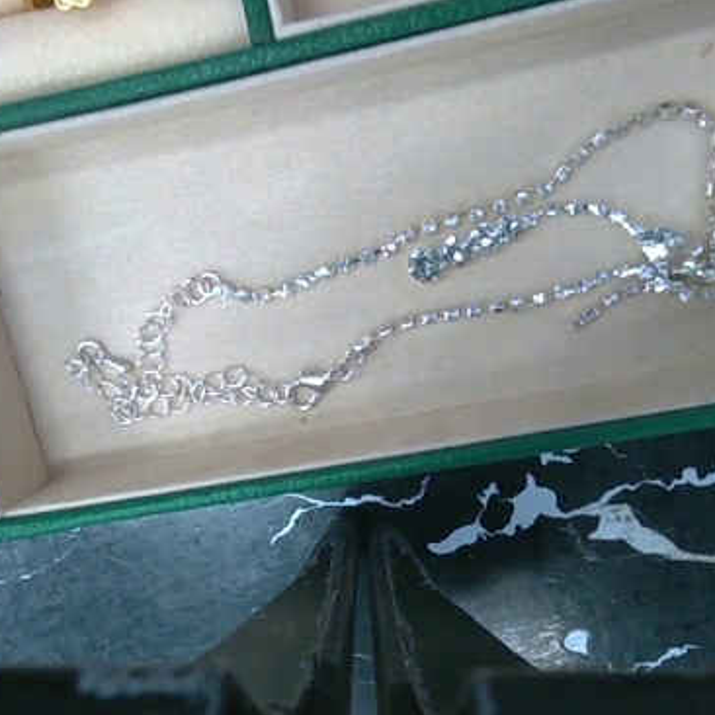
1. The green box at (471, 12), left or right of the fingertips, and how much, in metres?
0.016 metres to the right
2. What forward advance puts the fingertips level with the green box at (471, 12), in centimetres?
3.4 centimetres
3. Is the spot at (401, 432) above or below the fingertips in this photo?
above
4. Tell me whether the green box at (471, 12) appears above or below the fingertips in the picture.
above
